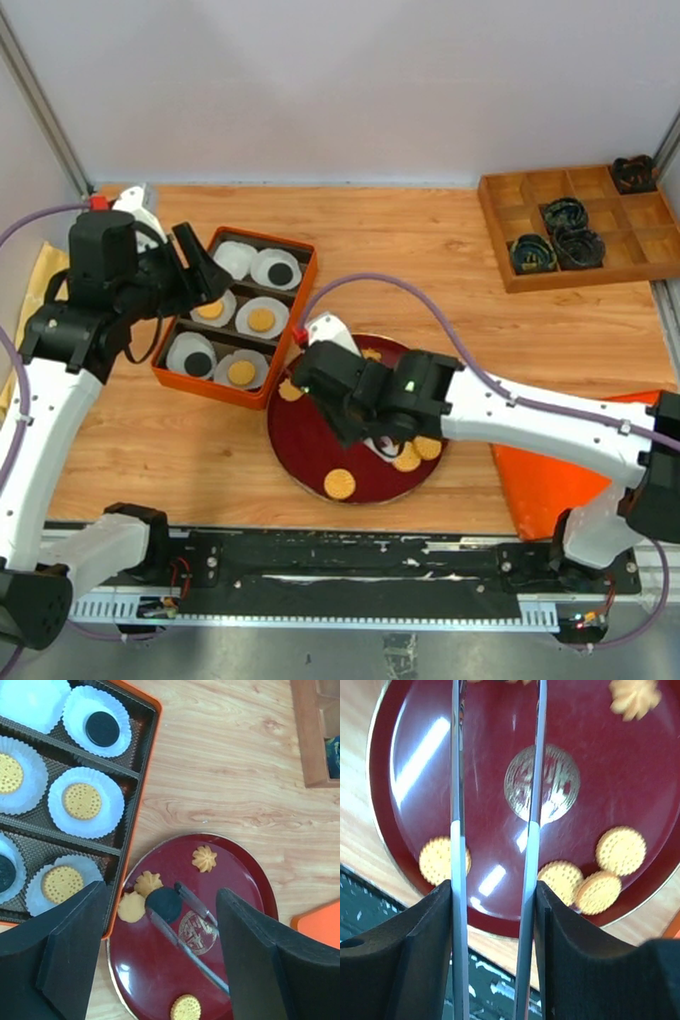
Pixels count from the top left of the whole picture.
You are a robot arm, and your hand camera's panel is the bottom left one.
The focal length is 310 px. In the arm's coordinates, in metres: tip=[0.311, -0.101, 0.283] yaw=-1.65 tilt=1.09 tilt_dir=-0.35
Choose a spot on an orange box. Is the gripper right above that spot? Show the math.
Orange box: pixel (141, 772)
Where the gripper would land: (66, 894)
Error right in the picture ≈ 0.078 m
Error up in the picture ≈ 0.162 m
Picture right, in the arm's axes = (cos(yaw), sin(yaw)) = (cos(-1.65), sin(-1.65)) = (-0.079, -0.997)
Picture up, in the arm's axes = (-sin(yaw), cos(yaw)) = (0.997, -0.079)
Move = error right × picture right + error up × picture up = 0.078 × (-0.079, -0.997) + 0.162 × (0.997, -0.079) = (0.155, -0.091) m
Goal = tip + move = (0.311, -0.101) + (0.155, -0.091) = (0.466, -0.192) m
Length of the move = √(0.155² + (-0.091)²) = 0.180 m
Lined up (within 0.02 m)? 0.180 ≥ 0.02, so no
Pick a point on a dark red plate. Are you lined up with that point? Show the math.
Dark red plate: pixel (252, 885)
Where the gripper would land: (66, 894)
Error right in the picture ≈ 0.311 m
Error up in the picture ≈ 0.024 m
Picture right, in the arm's axes = (cos(yaw), sin(yaw)) = (cos(-1.65), sin(-1.65)) = (-0.079, -0.997)
Picture up, in the arm's axes = (-sin(yaw), cos(yaw)) = (0.997, -0.079)
Move = error right × picture right + error up × picture up = 0.311 × (-0.079, -0.997) + 0.024 × (0.997, -0.079) = (-0.001, -0.312) m
Goal = tip + move = (0.311, -0.101) + (-0.001, -0.312) = (0.310, -0.413) m
Length of the move = √((-0.001)² + (-0.312)²) = 0.312 m
Lined up (within 0.02 m)? 0.312 ≥ 0.02, so no
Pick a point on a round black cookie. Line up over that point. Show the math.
Round black cookie: pixel (163, 903)
Where the gripper would land: (66, 894)
Error right in the picture ≈ 0.132 m
Error up in the picture ≈ -0.009 m
Picture right, in the arm's axes = (cos(yaw), sin(yaw)) = (cos(-1.65), sin(-1.65)) = (-0.079, -0.997)
Picture up, in the arm's axes = (-sin(yaw), cos(yaw)) = (0.997, -0.079)
Move = error right × picture right + error up × picture up = 0.132 × (-0.079, -0.997) + (-0.009) × (0.997, -0.079) = (-0.019, -0.131) m
Goal = tip + move = (0.311, -0.101) + (-0.019, -0.131) = (0.292, -0.232) m
Length of the move = √((-0.019)² + (-0.131)²) = 0.132 m
Lined up before the move (within 0.02 m)? 0.132 ≥ 0.02, so no
